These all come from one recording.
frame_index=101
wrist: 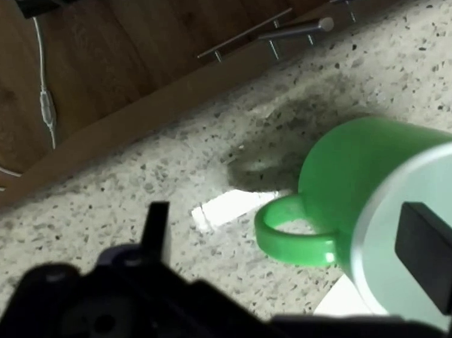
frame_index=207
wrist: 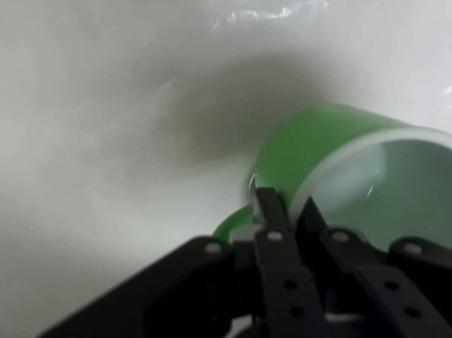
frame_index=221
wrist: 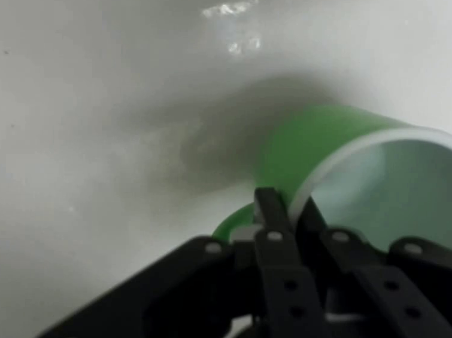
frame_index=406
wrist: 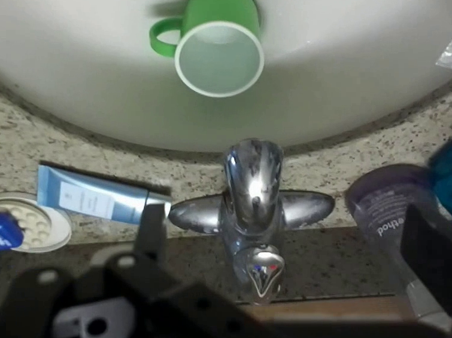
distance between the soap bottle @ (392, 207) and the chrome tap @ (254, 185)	14 centimetres
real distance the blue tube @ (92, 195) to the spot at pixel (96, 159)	3 centimetres
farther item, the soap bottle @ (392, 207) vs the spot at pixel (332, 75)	The spot at pixel (332, 75)
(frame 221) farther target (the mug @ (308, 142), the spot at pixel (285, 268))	The mug @ (308, 142)
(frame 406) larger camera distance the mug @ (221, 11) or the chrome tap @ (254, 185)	The mug
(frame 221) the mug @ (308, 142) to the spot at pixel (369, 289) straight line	9 centimetres
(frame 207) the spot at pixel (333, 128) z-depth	17 centimetres
